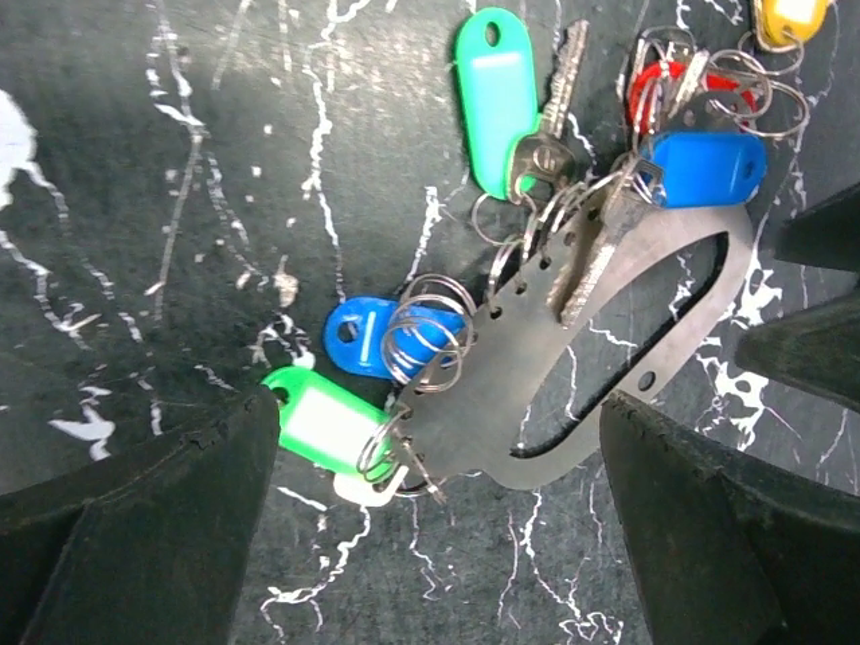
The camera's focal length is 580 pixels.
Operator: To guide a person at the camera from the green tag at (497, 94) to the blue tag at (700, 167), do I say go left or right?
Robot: Right.
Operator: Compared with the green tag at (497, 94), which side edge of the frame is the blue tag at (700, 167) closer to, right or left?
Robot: Right.
